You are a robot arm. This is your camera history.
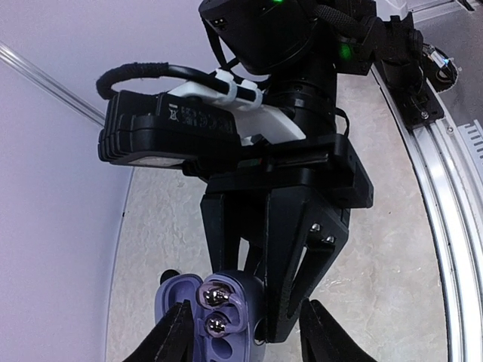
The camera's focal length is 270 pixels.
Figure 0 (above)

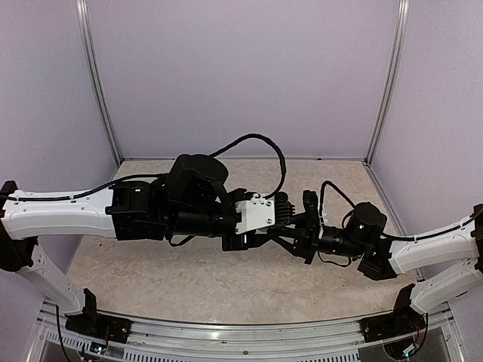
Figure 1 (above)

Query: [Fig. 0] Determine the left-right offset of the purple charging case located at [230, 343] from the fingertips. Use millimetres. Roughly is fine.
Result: left: 7 mm
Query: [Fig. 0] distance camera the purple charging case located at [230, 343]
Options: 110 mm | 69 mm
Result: 110 mm
